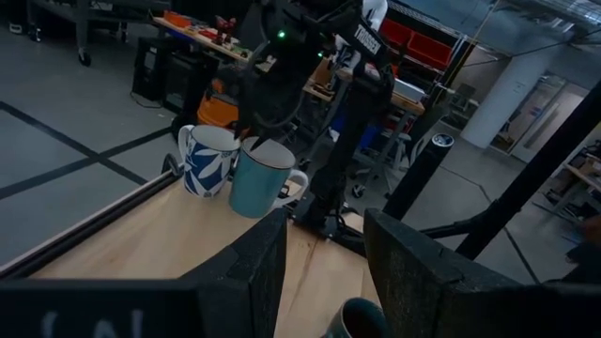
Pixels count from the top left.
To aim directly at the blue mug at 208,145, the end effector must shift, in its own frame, down.
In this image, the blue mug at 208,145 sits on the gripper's left.
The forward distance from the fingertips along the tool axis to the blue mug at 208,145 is 380 mm.
